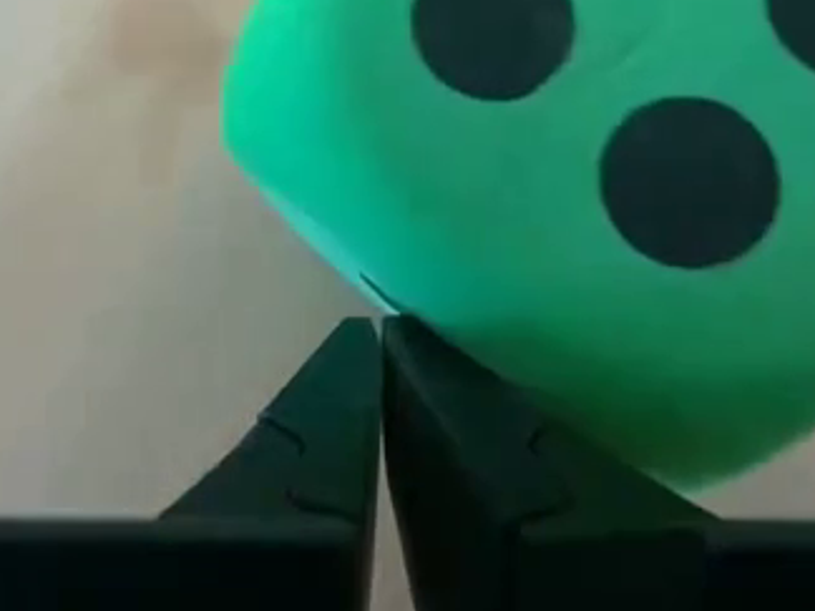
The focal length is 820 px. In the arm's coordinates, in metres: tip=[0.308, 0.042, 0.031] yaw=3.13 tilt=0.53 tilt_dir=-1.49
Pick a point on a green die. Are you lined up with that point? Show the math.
Green die: pixel (652, 96)
Going straight down, the gripper lands at: (373, 348)
Offset right in the image ≈ 0.027 m
Offset up in the image ≈ 0.024 m
Image right, in the arm's axes = (cos(yaw), sin(yaw)) = (cos(3.13), sin(3.13)) = (-1.000, 0.012)
Image up, in the arm's axes = (-sin(yaw), cos(yaw)) = (-0.012, -1.000)
Move = offset right × image right + offset up × image up = 0.027 × (-1.000, 0.012) + 0.024 × (-0.012, -1.000) = (-0.027, -0.024) m
New position = tip + move = (0.308, 0.042) + (-0.027, -0.024) = (0.281, 0.018) m
Distance to move = √((-0.027)² + (-0.024)²) = 0.036 m
Lined up (within 0.02 m)? 0.036 ≥ 0.02, so no
